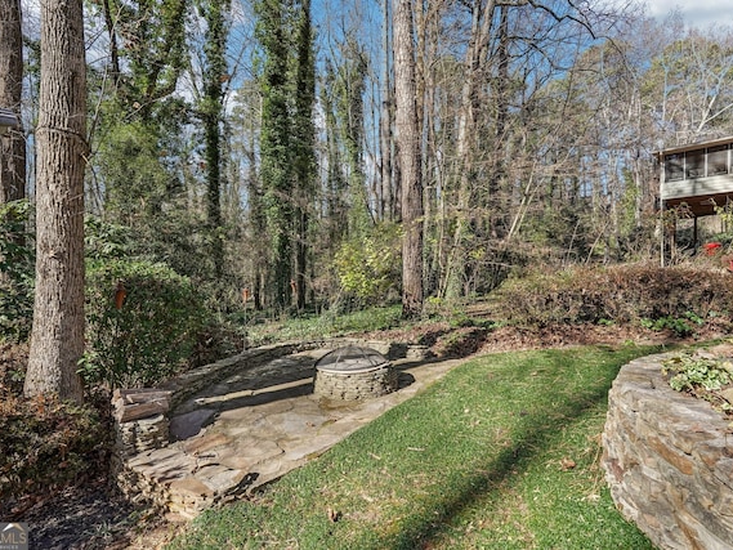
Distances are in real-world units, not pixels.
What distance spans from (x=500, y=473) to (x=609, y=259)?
11.7m

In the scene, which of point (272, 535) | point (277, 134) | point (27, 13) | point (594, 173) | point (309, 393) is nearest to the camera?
point (272, 535)

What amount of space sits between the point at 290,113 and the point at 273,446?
11.7 meters

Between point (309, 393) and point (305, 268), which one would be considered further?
point (305, 268)

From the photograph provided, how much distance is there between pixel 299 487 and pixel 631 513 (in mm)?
2183

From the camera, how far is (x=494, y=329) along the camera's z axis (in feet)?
22.1

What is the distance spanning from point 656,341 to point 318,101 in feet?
47.9

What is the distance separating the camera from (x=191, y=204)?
1112 centimetres

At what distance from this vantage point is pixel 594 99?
14.4m

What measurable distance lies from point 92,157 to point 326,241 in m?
9.77

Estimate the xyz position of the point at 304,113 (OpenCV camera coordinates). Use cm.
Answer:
(-216, -559, 1345)

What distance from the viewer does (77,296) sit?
149 inches

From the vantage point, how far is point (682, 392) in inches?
90.1

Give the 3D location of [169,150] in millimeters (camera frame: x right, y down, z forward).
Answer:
(-5680, -3596, 11055)

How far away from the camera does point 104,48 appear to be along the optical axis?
173 inches

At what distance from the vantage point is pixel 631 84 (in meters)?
13.8

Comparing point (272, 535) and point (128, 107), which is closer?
point (272, 535)

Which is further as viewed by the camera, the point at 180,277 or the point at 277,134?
the point at 277,134

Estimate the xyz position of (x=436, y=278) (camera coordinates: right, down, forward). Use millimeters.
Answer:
(1757, 99, 9901)

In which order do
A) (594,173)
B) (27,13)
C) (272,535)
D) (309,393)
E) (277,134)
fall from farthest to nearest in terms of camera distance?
(277,134) → (594,173) → (27,13) → (309,393) → (272,535)

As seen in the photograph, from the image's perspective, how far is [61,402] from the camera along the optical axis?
3602mm

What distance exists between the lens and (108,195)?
908 cm

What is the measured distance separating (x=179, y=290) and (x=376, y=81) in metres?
15.5
